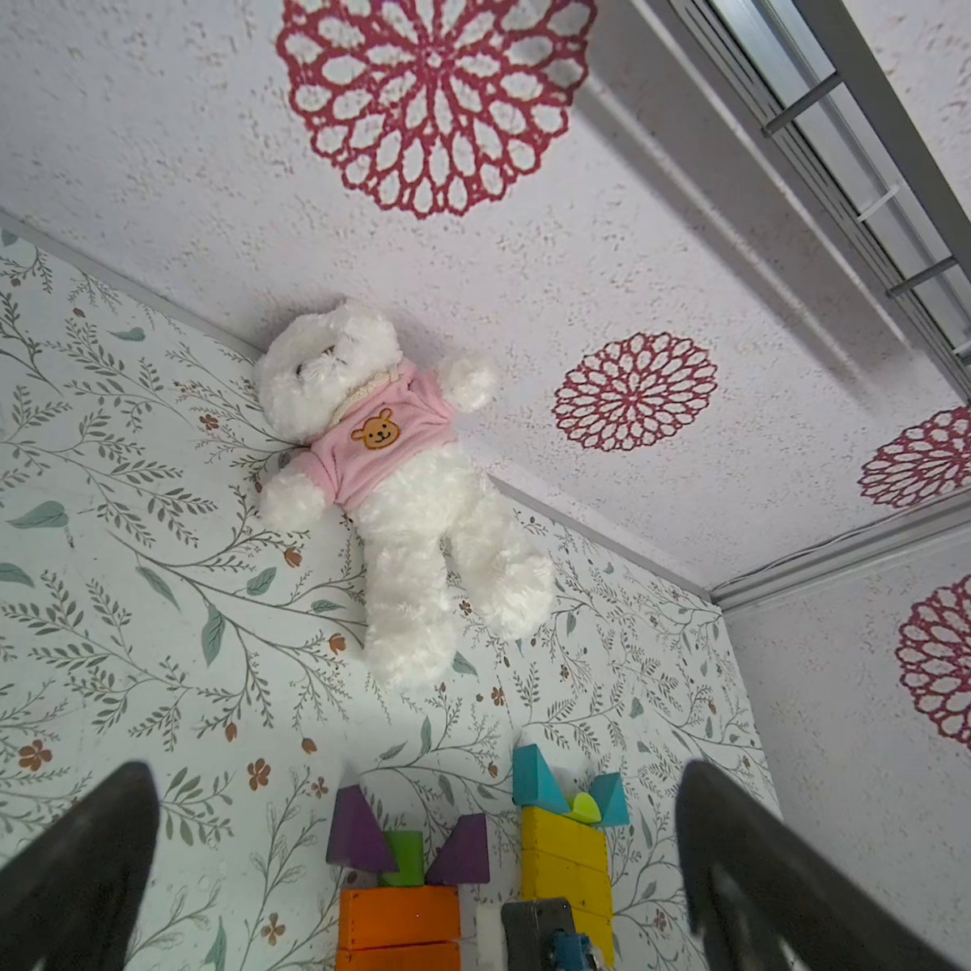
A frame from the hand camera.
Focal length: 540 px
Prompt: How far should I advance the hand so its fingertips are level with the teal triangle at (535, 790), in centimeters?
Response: 22.9 centimeters

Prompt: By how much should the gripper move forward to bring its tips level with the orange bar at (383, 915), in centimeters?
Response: 13.0 centimeters

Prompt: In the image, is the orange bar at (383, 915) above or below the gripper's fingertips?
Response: below

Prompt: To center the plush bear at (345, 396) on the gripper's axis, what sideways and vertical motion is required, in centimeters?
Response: 6.5 centimeters left, 5.4 centimeters down

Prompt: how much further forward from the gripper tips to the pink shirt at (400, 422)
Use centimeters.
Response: 35.6 centimeters

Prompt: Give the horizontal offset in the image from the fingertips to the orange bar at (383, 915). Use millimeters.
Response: 26 millimeters left

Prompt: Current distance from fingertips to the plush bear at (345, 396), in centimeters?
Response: 37.2 centimeters

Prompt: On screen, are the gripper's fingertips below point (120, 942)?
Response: no

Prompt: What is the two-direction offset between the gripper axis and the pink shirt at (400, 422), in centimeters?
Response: 2.1 centimeters left, 7.3 centimeters down

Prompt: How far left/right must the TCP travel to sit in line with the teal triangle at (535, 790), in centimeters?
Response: 9.1 centimeters right

